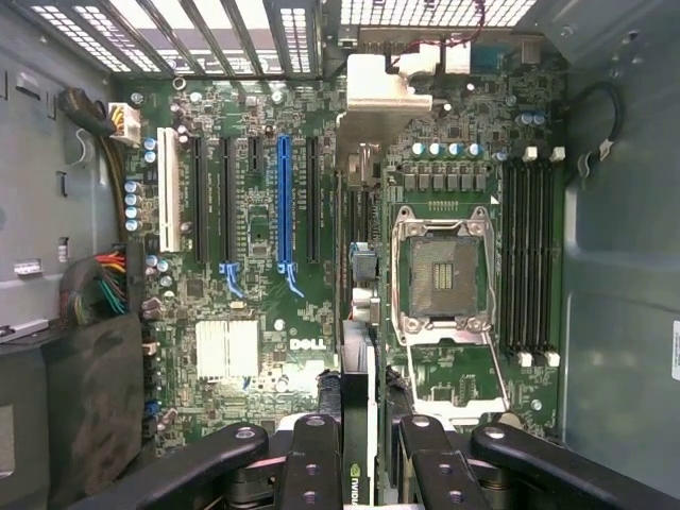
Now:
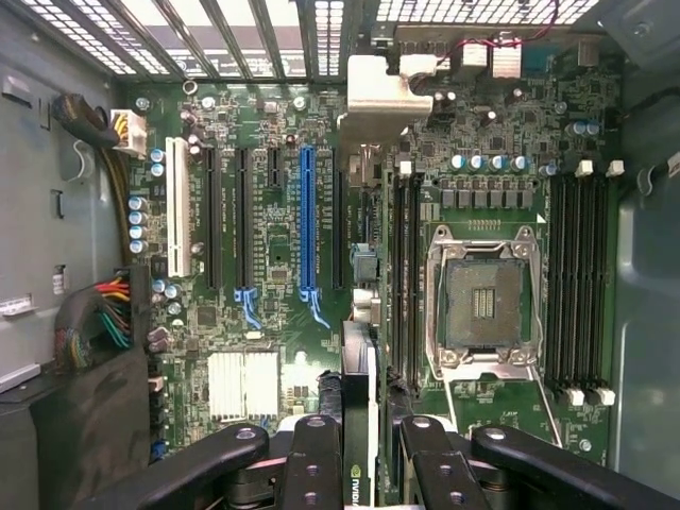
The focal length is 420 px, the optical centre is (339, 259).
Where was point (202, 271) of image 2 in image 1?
[190, 248]
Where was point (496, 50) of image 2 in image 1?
[449, 49]
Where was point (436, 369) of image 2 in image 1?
[400, 335]
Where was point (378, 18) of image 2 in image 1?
[343, 21]
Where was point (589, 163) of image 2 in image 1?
[534, 149]
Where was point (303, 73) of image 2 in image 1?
[279, 71]
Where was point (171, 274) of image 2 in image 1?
[163, 249]
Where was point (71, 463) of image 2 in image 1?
[75, 401]
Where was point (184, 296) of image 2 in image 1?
[174, 270]
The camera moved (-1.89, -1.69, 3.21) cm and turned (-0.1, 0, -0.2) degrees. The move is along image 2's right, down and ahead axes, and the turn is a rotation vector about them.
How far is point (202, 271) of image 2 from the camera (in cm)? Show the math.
Same point in image 1: (190, 248)
Lens distortion: small
With the camera's turn undone = (190, 248) rotated by (0.1, 0, 0.2) degrees = (190, 247)
Shift in y = 247 - 271 = -24 px
Pixels from centre = 247 - 259 = -12 px
Depth = (focal length × move down - pixels from centre × move ahead) / shift = (420 × (-1.69) - (-12) × 3.21) / (-24) = (-709.8 - (-38.52)) / (-24) = -671.28 / (-24) = 28.0 cm
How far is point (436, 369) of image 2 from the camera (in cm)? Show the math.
Same point in image 1: (400, 335)
Lens distortion: small
With the camera's turn undone = (400, 335) rotated by (0.1, 0, 0.2) degrees = (400, 334)
Shift in x = 400 - 436 = -36 px
Pixels from centre = 400 - 339 = 61 px
Depth = (focal length × move right - pixels from centre × move ahead) / shift = (420 × (-1.89) - 61 × 3.21) / (-36) = (-793.8 - 195.81) / (-36) = -989.61 / (-36) = 27.5 cm
